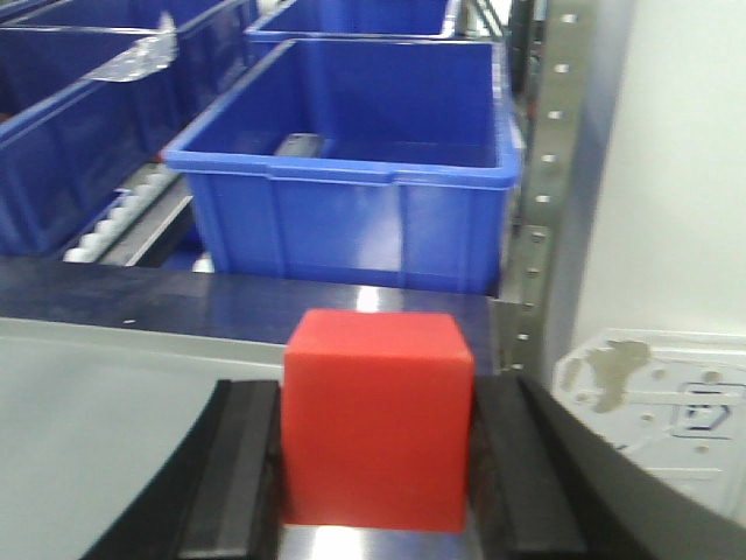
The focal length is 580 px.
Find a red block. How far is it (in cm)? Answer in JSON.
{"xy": [377, 390], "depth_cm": 10.1}
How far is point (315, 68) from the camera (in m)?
0.93
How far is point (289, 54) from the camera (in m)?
0.89
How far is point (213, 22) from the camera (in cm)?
109.8
